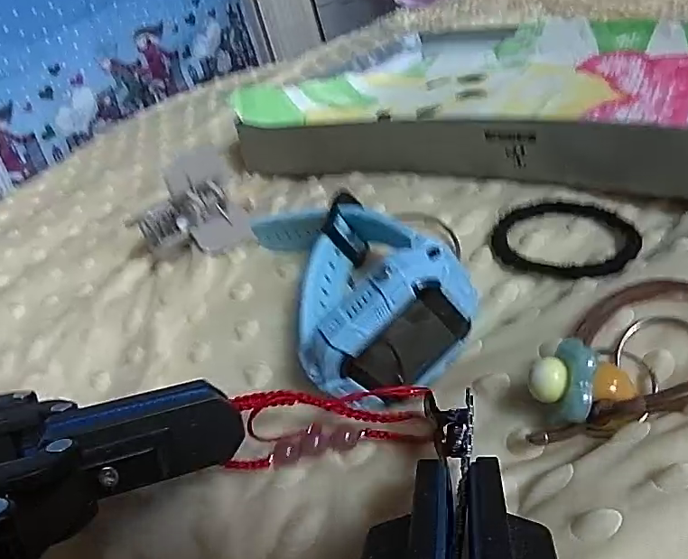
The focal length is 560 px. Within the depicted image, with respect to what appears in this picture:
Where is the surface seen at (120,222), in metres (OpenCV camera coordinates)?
(-0.139, -0.037, 0.323)

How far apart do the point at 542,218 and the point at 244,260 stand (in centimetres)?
12.6

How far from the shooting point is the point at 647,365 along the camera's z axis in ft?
0.439

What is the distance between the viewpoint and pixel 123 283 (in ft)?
0.851

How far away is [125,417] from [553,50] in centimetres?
41.3

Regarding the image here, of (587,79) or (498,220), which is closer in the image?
(498,220)

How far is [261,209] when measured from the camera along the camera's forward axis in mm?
283

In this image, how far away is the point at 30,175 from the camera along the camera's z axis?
33.08 inches

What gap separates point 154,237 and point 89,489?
0.171 metres

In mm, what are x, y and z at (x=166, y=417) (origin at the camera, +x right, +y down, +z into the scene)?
(-44, 32, 127)

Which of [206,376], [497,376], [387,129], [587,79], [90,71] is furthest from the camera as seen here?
[90,71]

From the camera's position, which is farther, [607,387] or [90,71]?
[90,71]

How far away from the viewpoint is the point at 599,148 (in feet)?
0.663

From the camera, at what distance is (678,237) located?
0.183 m

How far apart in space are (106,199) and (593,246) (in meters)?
0.318

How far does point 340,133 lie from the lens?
276 millimetres

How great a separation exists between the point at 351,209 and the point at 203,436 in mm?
98

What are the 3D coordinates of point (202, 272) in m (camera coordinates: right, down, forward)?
(-0.062, -0.004, 0.239)

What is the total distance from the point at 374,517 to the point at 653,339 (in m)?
0.092

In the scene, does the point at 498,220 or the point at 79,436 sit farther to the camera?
the point at 498,220

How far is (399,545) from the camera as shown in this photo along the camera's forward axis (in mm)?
88

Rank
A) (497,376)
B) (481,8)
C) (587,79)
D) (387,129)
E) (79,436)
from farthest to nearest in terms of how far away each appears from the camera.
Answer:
(481,8) → (587,79) → (387,129) → (497,376) → (79,436)

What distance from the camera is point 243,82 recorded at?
0.553m
